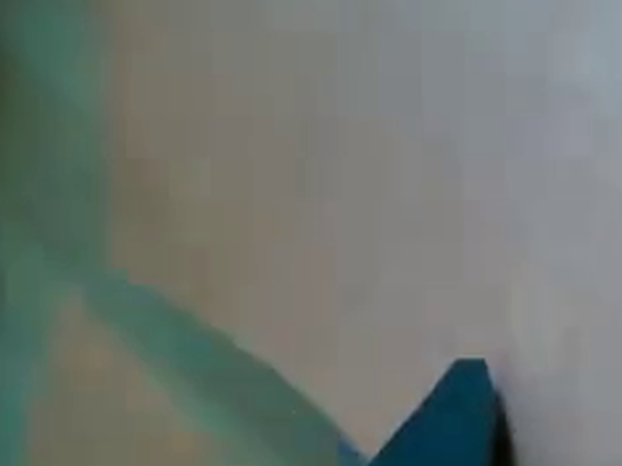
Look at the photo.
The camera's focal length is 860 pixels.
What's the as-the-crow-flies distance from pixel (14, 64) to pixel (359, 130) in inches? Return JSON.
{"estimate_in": 7.3}
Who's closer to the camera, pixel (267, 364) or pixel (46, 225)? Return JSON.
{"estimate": "pixel (267, 364)"}
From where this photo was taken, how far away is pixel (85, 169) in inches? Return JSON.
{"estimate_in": 12.8}
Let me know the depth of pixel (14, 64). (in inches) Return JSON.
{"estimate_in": 13.8}
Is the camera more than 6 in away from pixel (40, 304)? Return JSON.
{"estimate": true}
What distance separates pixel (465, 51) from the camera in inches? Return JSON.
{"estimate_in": 7.6}
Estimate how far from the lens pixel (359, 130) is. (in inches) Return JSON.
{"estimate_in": 8.7}
